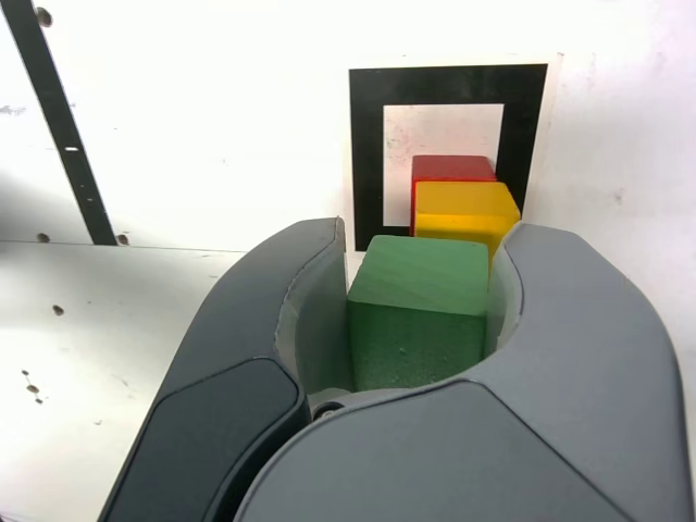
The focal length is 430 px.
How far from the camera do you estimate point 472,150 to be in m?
0.230

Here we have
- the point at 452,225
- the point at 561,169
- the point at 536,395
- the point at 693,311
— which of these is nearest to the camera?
the point at 536,395

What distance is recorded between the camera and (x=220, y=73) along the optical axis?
0.230 meters

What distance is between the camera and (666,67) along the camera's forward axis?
0.198 m

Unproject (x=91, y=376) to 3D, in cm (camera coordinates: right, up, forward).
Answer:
(-22.5, -10.3, 37.4)

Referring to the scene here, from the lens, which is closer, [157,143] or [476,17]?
[476,17]

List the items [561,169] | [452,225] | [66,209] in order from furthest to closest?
[66,209], [561,169], [452,225]

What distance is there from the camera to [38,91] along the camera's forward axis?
25.2 centimetres

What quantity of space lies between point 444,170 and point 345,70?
74 millimetres

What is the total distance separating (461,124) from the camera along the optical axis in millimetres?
224

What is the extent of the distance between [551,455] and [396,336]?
67 millimetres

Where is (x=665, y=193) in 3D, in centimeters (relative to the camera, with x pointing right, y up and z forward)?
(17.1, 3.7, 22.5)

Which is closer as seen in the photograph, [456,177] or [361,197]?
[456,177]

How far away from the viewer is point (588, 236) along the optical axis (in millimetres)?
242

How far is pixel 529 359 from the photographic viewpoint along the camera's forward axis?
65mm

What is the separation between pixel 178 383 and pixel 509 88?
8.21 inches

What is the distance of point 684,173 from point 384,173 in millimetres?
156

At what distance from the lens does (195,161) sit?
258 mm

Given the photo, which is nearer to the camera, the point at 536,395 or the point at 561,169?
the point at 536,395

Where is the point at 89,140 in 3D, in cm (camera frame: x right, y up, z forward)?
(-15.9, 7.5, 26.2)

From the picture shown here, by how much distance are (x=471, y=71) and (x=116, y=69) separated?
7.66 inches

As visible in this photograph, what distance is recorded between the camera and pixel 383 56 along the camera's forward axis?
0.214 meters

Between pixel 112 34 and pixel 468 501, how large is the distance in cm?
27.4
